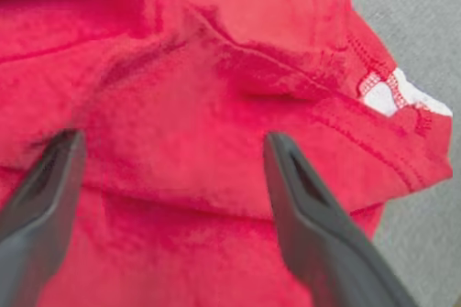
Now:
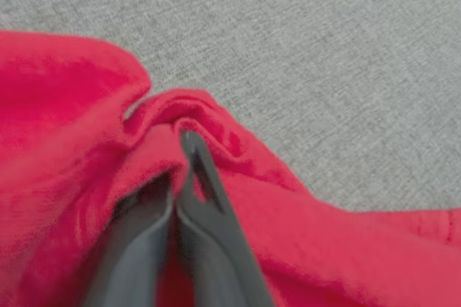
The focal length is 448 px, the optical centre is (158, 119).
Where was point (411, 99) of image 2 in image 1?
out of view
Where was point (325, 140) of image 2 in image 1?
out of view
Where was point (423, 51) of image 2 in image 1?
out of view
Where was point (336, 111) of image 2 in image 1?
out of view
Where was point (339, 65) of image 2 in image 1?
out of view
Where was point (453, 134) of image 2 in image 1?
out of view
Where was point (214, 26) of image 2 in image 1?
out of view
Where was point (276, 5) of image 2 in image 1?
out of view
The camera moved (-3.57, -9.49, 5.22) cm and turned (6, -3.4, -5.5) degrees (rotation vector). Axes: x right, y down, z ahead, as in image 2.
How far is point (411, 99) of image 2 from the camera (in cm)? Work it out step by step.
Match in image 1: out of view, so can't triangulate
Depth by eye ≈ 18.3 cm
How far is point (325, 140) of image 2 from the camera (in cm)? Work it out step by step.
Match in image 1: out of view, so can't triangulate
Depth by eye ≈ 15.8 cm
